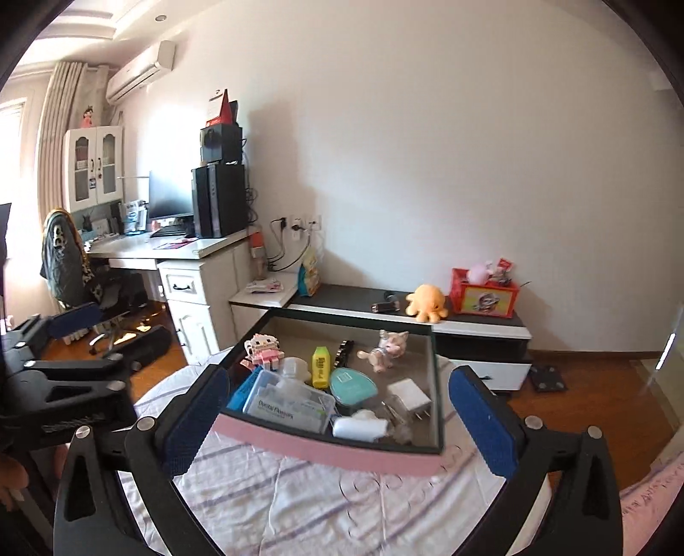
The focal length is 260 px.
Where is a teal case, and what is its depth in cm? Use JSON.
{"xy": [350, 387], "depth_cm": 31.3}
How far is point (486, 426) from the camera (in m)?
0.077
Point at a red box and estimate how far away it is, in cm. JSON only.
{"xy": [492, 300], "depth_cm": 112.1}
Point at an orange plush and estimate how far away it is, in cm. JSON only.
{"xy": [426, 303], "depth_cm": 112.0}
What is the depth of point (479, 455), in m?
0.233
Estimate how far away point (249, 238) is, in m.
1.367
